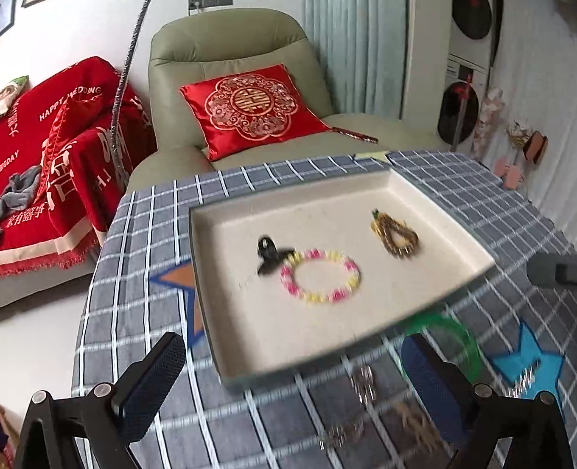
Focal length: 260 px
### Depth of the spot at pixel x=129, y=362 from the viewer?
17.9 centimeters, roughly.

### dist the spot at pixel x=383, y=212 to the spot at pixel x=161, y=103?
About 96.0 centimeters apart.

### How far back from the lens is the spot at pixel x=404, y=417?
Close to 14.1 centimeters.

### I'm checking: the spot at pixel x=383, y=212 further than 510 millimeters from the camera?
no

